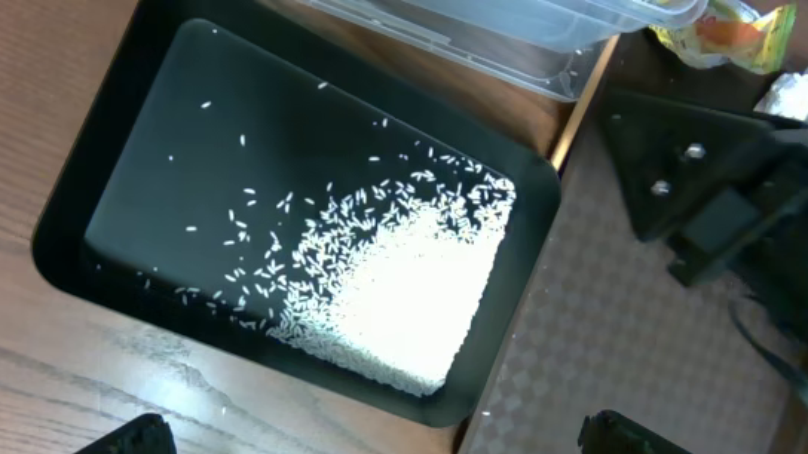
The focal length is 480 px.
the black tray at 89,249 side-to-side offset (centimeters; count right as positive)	-17.3
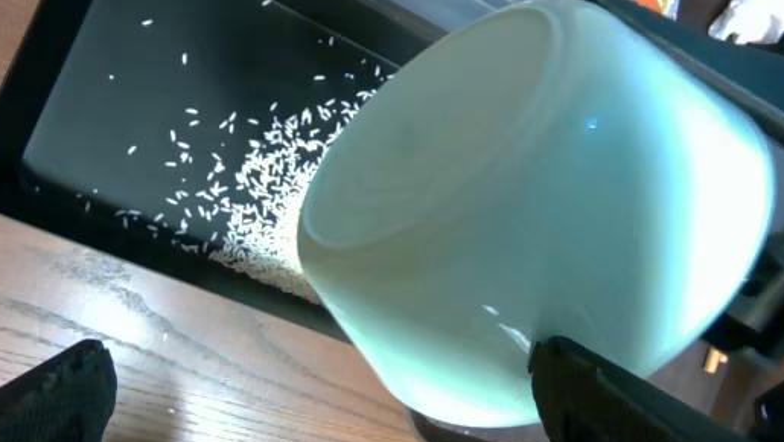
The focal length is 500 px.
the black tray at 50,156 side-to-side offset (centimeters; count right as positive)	-16.0
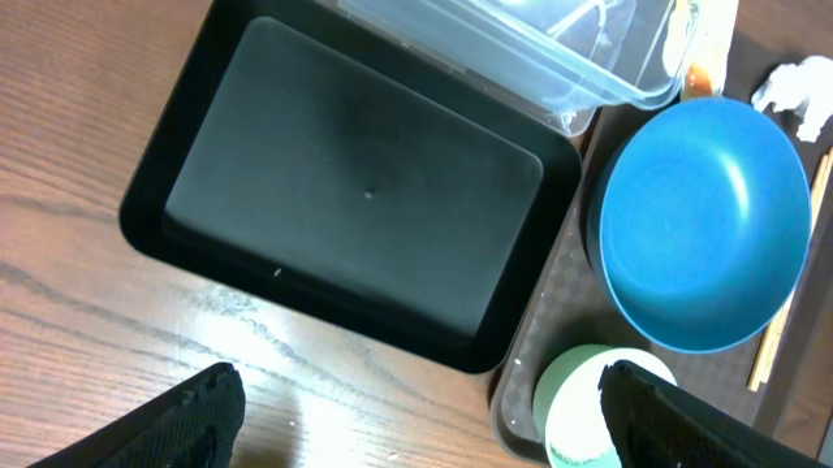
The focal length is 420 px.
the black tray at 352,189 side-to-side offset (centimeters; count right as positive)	-5.0
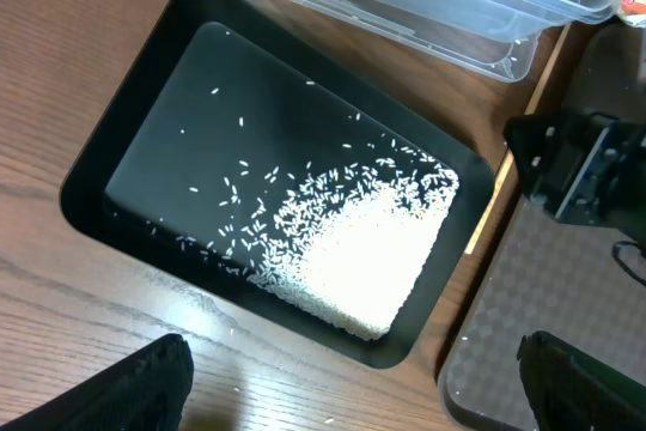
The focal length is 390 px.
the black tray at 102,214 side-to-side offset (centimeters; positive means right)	-18.6
